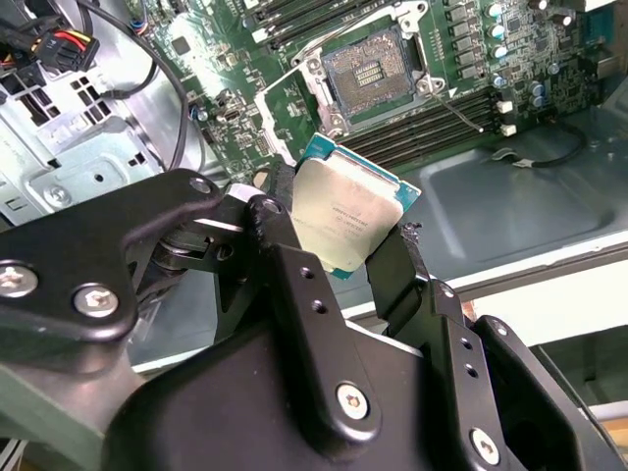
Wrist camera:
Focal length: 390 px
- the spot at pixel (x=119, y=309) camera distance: 63 millimetres
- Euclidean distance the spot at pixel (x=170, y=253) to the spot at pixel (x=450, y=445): 79 millimetres
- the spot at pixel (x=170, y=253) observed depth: 103 millimetres
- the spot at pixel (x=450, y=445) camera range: 66 millimetres
